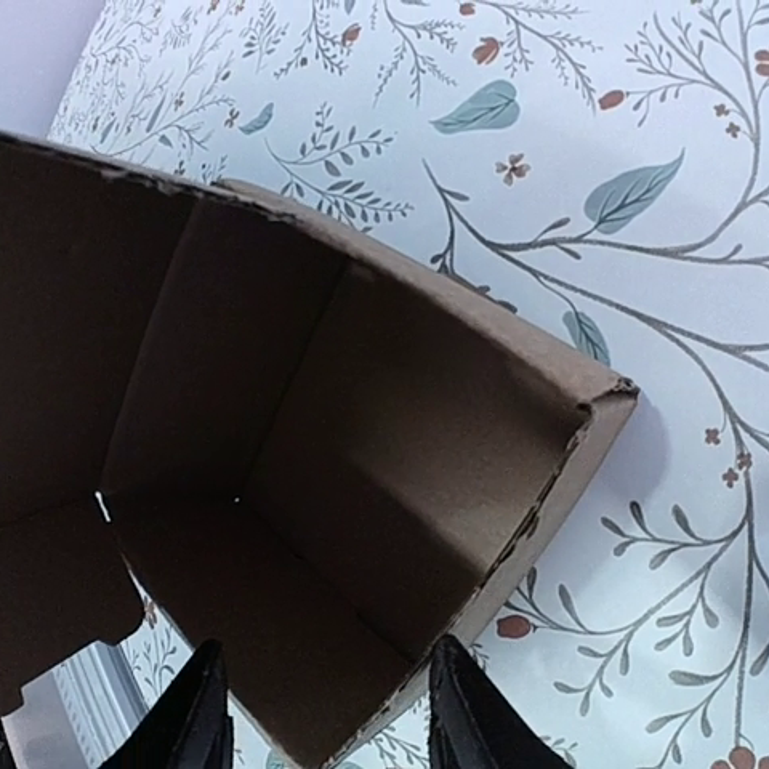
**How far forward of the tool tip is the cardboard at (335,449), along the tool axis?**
about 3.7 inches

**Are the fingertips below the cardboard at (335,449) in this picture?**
yes

